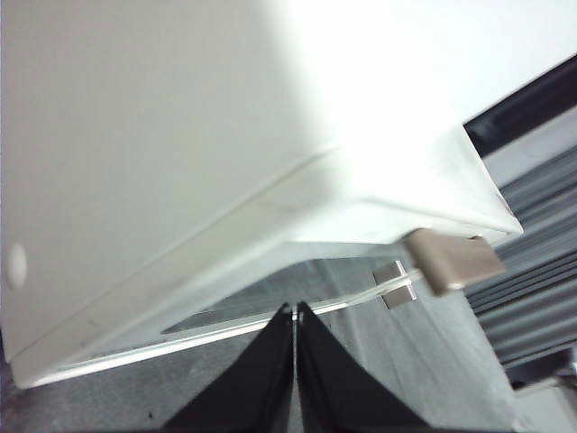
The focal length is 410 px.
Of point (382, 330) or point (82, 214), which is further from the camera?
point (382, 330)

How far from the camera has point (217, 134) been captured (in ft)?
0.359

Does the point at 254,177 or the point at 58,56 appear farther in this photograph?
the point at 58,56

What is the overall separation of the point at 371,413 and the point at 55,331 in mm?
132

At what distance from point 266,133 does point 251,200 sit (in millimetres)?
17

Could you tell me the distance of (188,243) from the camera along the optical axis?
0.375 ft

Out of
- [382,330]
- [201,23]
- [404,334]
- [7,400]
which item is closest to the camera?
[201,23]

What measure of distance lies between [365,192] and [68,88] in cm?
12.5

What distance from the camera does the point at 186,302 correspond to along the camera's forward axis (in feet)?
0.427

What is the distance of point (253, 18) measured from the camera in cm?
10.5

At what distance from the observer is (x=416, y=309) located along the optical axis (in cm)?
65.8

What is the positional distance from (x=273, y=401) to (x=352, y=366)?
17mm

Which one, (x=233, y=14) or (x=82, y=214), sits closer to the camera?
(x=233, y=14)

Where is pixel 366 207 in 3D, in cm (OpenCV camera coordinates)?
(1.8, -0.2, 10.6)

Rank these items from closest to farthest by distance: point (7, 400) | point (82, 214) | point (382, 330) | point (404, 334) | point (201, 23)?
point (201, 23) < point (82, 214) < point (7, 400) < point (382, 330) < point (404, 334)

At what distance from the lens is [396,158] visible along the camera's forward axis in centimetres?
11.6

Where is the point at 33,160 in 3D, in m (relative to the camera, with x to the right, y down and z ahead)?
(-0.106, -0.023, 0.167)

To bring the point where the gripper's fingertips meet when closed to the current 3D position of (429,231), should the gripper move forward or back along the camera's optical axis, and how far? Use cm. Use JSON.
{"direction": "forward", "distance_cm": 3.4}

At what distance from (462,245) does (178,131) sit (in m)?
0.151

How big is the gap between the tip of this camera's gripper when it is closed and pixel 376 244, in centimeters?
4.5

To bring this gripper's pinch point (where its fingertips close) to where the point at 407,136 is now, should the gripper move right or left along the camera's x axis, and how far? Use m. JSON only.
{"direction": "right", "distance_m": 0.037}

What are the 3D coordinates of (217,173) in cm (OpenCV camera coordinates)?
(-2.1, -1.2, 10.9)

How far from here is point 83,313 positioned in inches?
5.59

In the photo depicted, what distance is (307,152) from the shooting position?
3.70 inches

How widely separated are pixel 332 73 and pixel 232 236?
48 millimetres

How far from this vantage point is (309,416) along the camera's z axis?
0.087 metres

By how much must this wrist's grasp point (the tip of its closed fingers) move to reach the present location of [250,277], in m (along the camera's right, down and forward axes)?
(-0.015, -0.007, 0.000)
